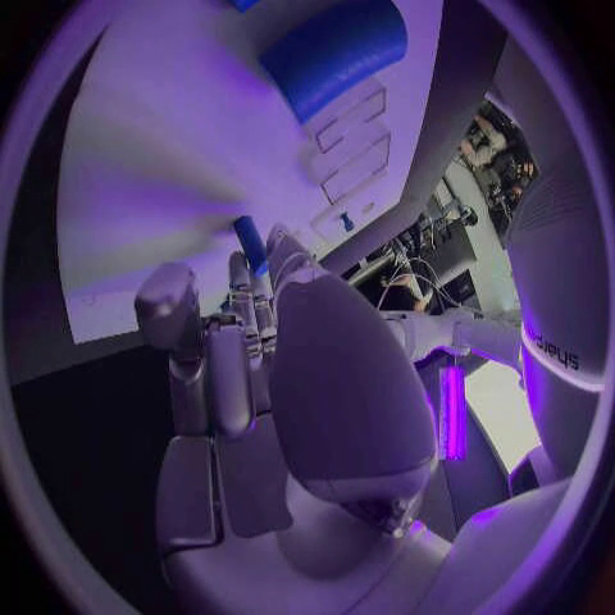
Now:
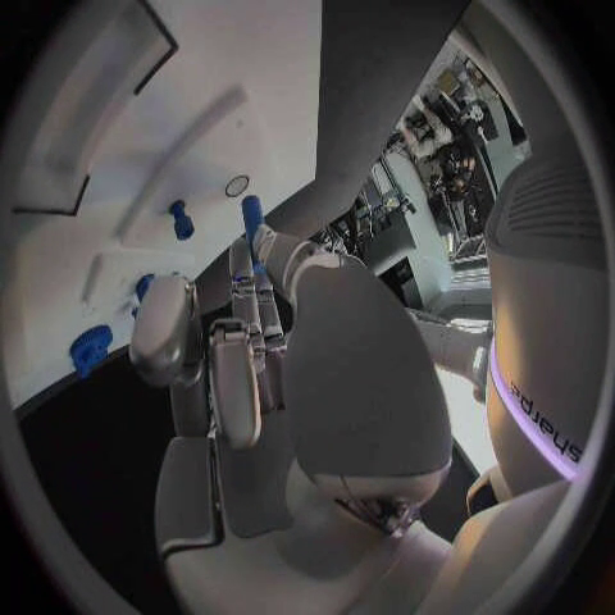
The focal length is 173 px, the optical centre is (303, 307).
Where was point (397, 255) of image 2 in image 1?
[458, 268]
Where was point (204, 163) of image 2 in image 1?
[362, 195]
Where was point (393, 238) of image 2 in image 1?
[454, 250]
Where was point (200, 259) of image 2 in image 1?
[326, 249]
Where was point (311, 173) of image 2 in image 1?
[397, 199]
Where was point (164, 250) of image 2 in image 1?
[321, 236]
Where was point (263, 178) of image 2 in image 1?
[376, 203]
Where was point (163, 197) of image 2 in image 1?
[342, 207]
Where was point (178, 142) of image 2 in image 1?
[360, 186]
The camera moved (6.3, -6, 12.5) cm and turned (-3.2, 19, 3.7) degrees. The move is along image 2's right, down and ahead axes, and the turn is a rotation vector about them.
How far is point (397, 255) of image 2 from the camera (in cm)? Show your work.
Same point in image 1: (458, 268)
Lens distortion: too large to triangulate
Depth: about 137.0 cm
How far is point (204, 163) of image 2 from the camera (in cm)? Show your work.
Same point in image 1: (362, 195)
Lens distortion: too large to triangulate
Depth: about 8.4 cm
